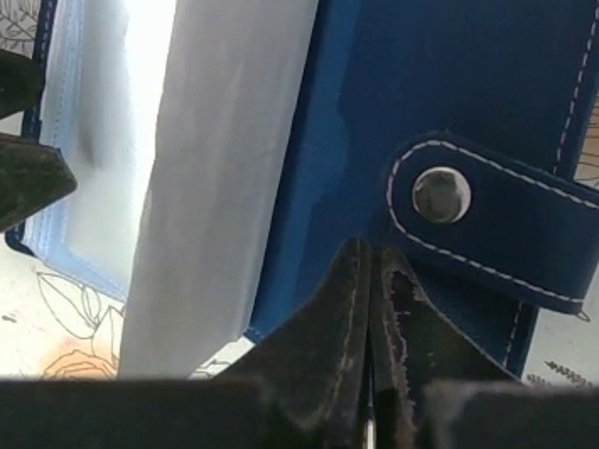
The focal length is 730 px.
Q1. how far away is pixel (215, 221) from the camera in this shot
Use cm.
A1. The camera is 15cm from pixel (215, 221).

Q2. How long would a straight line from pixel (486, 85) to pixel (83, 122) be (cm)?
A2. About 9cm.

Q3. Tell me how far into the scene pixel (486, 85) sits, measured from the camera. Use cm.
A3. Maybe 14cm.

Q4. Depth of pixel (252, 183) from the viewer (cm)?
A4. It's about 16cm away.

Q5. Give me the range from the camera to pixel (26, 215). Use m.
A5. Close to 0.17m.

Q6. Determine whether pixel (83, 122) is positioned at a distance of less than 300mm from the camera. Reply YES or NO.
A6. YES.

